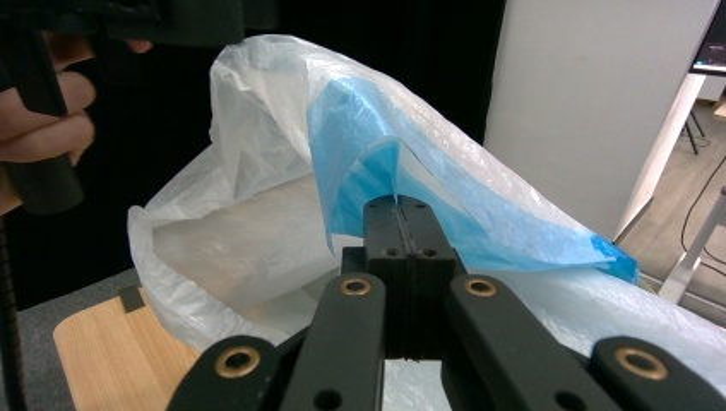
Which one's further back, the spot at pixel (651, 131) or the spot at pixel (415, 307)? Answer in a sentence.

From the camera's viewpoint, the farther of the spot at pixel (651, 131) and the spot at pixel (415, 307) is the spot at pixel (651, 131).

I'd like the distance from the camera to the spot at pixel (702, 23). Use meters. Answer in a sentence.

Seen from the camera, the spot at pixel (702, 23) lies at a depth of 1.27 m.

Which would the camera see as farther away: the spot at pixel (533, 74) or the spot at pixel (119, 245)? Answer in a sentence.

Between the spot at pixel (533, 74) and the spot at pixel (119, 245), the more distant from the lens is the spot at pixel (533, 74).

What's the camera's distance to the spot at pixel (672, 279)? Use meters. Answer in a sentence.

The spot at pixel (672, 279) lies at roughly 1.51 m from the camera.

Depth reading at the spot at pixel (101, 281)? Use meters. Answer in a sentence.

In camera coordinates, the spot at pixel (101, 281) has a depth of 1.18 m.

